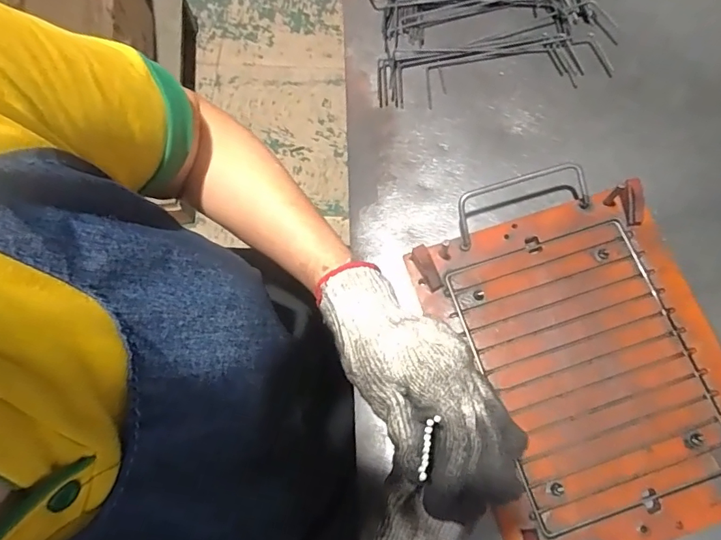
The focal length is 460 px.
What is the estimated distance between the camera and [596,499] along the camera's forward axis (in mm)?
361

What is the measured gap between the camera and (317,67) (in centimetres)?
145.5

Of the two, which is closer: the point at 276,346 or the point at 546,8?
the point at 276,346

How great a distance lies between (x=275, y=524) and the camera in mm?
305

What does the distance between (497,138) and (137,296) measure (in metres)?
0.404

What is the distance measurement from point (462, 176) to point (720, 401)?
0.320 meters

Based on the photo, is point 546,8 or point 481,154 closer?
point 481,154

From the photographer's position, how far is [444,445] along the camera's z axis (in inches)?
9.86

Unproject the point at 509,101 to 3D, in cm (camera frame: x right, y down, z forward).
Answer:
(17.0, -19.0, 51.8)

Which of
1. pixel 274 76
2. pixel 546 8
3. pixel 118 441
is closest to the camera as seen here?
pixel 118 441

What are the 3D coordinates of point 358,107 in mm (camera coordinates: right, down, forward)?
(-1, -186, 539)

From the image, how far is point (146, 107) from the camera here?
30.0 centimetres

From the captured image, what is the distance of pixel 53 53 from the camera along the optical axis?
0.254m

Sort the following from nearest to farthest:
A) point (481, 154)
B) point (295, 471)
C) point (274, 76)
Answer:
point (295, 471), point (481, 154), point (274, 76)

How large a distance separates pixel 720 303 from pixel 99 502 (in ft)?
1.662

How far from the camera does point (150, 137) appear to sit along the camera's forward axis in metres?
0.302

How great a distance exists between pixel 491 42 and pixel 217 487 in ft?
1.764

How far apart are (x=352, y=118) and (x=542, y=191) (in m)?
0.228

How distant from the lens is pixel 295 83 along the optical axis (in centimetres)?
145.2

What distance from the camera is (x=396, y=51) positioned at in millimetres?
550

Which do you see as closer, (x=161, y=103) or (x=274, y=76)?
(x=161, y=103)

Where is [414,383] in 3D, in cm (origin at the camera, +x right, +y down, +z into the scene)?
(3.3, 6.8, 26.7)

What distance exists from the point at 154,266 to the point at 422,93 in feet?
1.282
